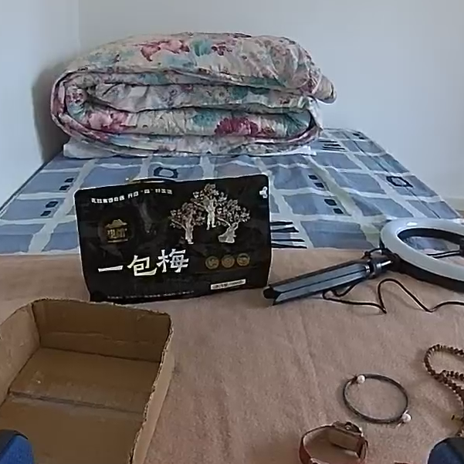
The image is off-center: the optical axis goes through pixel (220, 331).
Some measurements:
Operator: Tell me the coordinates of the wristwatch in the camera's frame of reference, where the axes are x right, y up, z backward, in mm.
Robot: (106, -119, -397)
